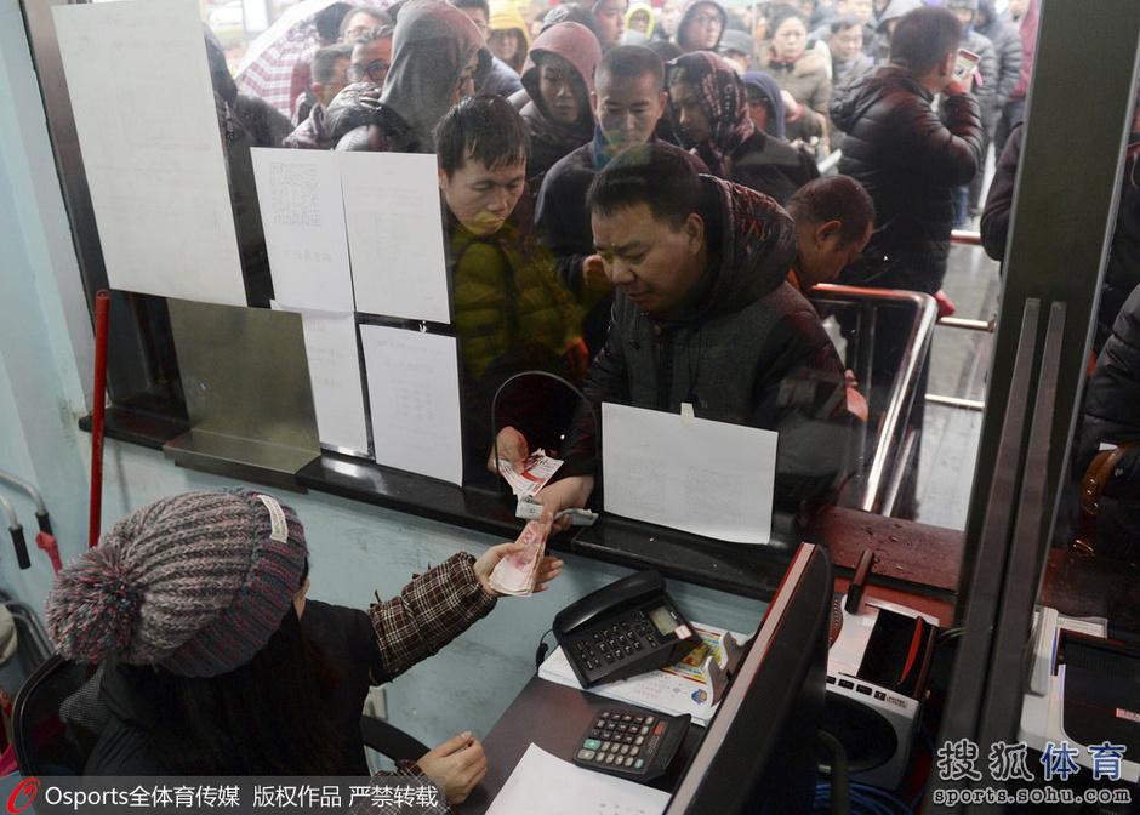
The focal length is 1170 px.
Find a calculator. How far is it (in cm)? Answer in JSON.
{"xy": [631, 744], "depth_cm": 156.2}
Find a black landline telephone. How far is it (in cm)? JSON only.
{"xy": [623, 631], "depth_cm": 172.1}
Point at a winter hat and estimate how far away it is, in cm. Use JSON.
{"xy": [183, 583], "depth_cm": 130.7}
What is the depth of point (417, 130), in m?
1.84
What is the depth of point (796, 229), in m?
1.61
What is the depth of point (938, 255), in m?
1.53
